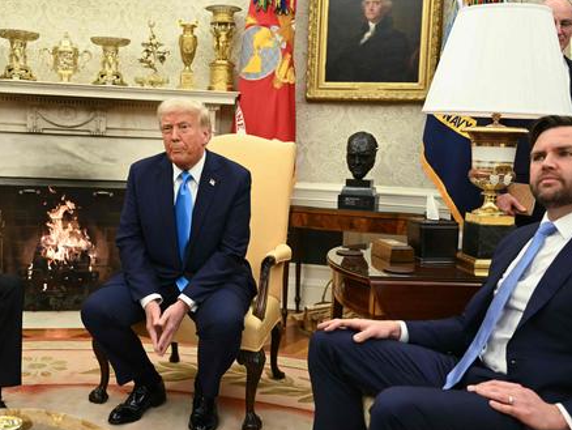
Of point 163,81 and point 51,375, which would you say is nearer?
point 51,375

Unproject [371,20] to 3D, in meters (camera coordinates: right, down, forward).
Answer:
(0.67, -1.53, 4.99)

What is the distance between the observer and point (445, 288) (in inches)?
92.9

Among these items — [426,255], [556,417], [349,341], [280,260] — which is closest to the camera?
[556,417]

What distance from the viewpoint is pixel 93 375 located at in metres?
3.54

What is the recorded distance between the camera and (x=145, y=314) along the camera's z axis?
2.92 m

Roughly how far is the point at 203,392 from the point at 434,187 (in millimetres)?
2880

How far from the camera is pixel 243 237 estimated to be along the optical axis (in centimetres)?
314

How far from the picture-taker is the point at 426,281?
2368 mm

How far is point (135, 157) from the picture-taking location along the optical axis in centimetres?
513

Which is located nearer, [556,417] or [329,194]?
[556,417]

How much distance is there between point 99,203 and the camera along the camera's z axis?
5104 millimetres

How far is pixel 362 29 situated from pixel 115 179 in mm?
2303

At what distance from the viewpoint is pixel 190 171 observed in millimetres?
3126

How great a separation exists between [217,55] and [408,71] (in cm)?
150

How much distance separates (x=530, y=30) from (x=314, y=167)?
3112mm

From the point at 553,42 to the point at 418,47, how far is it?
8.91 feet

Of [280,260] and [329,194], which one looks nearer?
[280,260]

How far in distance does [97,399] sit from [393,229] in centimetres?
229

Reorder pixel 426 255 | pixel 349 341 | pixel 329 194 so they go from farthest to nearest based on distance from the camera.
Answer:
pixel 329 194, pixel 426 255, pixel 349 341

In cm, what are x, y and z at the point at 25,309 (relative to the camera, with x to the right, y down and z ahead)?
(-201, 72, 493)

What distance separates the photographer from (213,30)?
4.96 meters

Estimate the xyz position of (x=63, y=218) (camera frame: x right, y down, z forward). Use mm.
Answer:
(-1769, 30, 5060)
